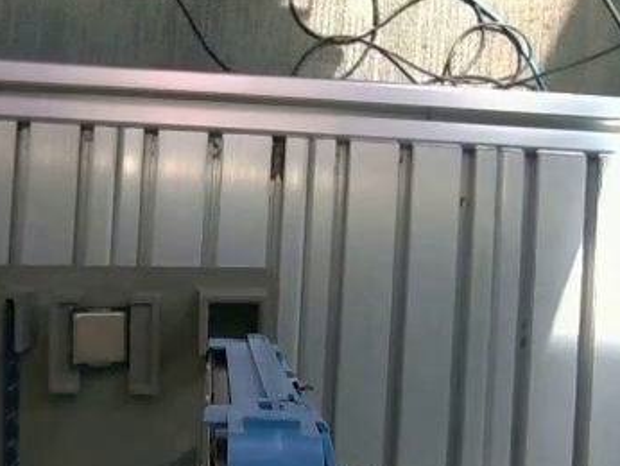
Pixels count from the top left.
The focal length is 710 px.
- estimated depth of the spot at 196,20 (mm): 1283
- camera-to-spot at 588,140 distance (mm): 475
- spatial distance the spot at 180,251 to the spot at 146,257 (mm): 21
- the spot at 56,273 range from camera (mm): 415
- the spot at 588,140 / the spot at 258,264 distance (mm): 224
- the spot at 56,273 → the spot at 196,20 length (mm): 963
- viewer distance to the spot at 146,257 (mm): 432
